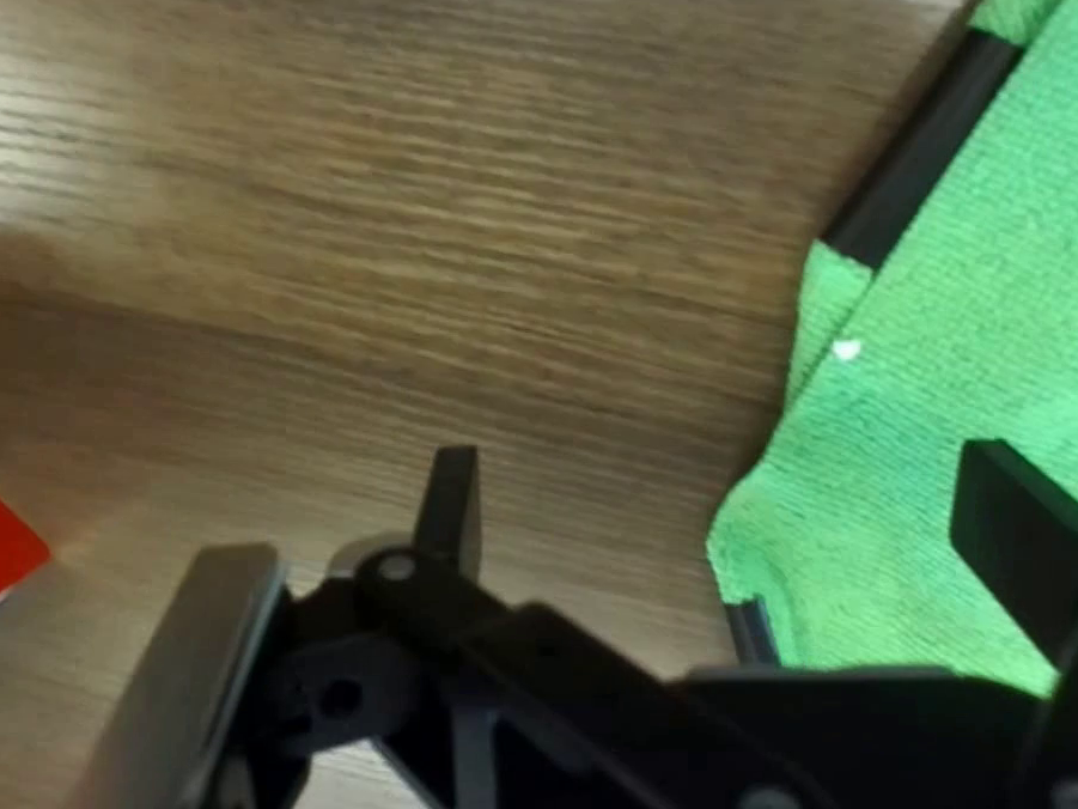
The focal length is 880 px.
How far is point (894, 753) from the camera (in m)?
0.09
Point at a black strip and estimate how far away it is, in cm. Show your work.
Position in the image: (894, 188)
Endpoints: (899, 130), (949, 163)
Size in pixels = sqrt((949 - 899)**2 + (163 - 130)**2) = 60 px
Real size ~ 1.2 cm
Distance = focal length * real size / size in pixels = 880 * 1.2 / 60 = 17.6 cm
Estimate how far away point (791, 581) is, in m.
0.22
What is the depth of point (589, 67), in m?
0.20
